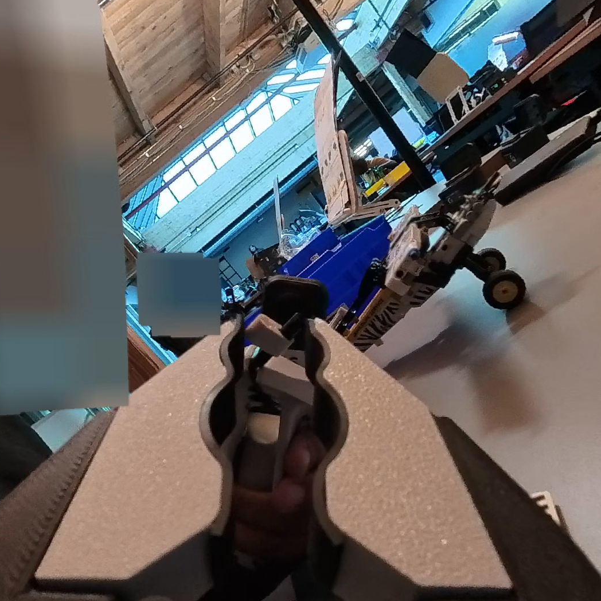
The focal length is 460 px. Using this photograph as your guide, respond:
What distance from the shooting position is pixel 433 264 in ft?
1.35

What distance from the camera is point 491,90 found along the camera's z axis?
106.20 inches

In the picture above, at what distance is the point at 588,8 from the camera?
508 mm

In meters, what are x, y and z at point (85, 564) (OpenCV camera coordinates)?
(-0.031, 0.038, 0.059)

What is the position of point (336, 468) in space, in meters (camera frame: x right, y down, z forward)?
(0.006, 0.031, 0.078)

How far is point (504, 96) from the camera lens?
8.633ft

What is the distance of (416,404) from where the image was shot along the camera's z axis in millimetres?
96

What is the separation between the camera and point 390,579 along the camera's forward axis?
2.40 inches

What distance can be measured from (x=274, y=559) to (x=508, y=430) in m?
0.15

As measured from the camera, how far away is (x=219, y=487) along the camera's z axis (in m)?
0.07

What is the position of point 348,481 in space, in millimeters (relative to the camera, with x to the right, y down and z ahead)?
(8, 32, 76)

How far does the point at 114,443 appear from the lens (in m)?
0.08

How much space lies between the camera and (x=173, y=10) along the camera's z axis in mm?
4992
